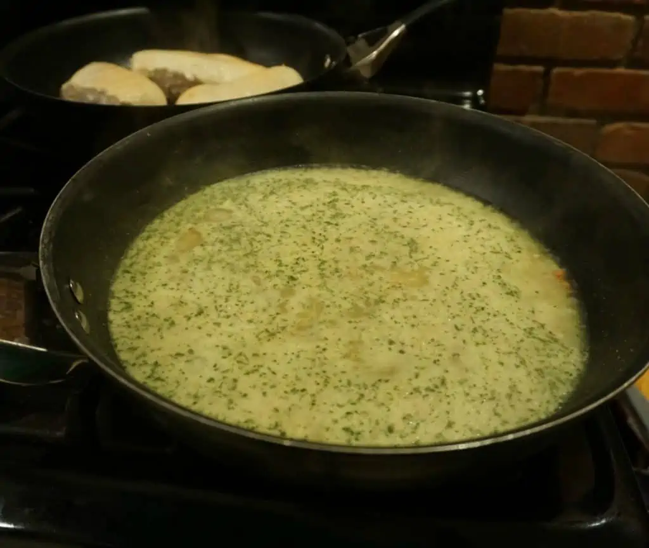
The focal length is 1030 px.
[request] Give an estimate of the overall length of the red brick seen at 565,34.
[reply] I'd guess 0.6 ft.
